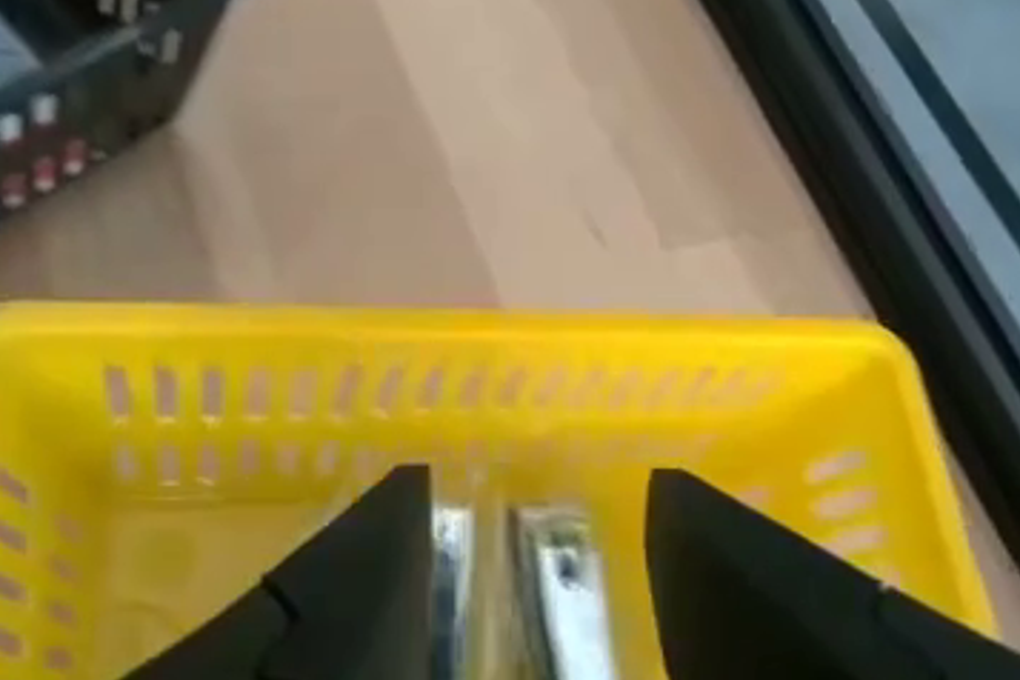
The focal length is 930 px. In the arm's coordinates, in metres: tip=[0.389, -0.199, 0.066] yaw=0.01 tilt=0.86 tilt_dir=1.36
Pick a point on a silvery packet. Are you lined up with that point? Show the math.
Silvery packet: at (567, 672)
Where the gripper would land if it went straight down: (415, 626)
Error right in the image ≈ 0.026 m
Error up in the image ≈ -0.009 m
Image right, in the arm's axes = (cos(yaw), sin(yaw)) = (cos(0.01), sin(0.01)) = (1.000, 0.010)
Image up, in the arm's axes = (-sin(yaw), cos(yaw)) = (-0.010, 1.000)
Move = error right × image right + error up × image up = 0.026 × (1.000, 0.010) + (-0.009) × (-0.010, 1.000) = (0.026, -0.009) m
New position = tip + move = (0.389, -0.199) + (0.026, -0.009) = (0.415, -0.208) m
Length of the move = √(0.026² + (-0.009)²) = 0.028 m
Lined up (within 0.02 m)? 0.028 ≥ 0.02, so no
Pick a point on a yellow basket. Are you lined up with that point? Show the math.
Yellow basket: at (41, 452)
Where the gripper would land if it went straight down: (415, 626)
Error right in the image ≈ -0.065 m
Error up in the image ≈ 0.016 m
Image right, in the arm's axes = (cos(yaw), sin(yaw)) = (cos(0.01), sin(0.01)) = (1.000, 0.010)
Image up, in the arm's axes = (-sin(yaw), cos(yaw)) = (-0.010, 1.000)
Move = error right × image right + error up × image up = -0.065 × (1.000, 0.010) + 0.016 × (-0.010, 1.000) = (-0.065, 0.015) m
New position = tip + move = (0.389, -0.199) + (-0.065, 0.015) = (0.324, -0.184) m
Length of the move = √((-0.065)² + 0.015²) = 0.067 m
Lined up (within 0.02 m)? 0.067 ≥ 0.02, so no
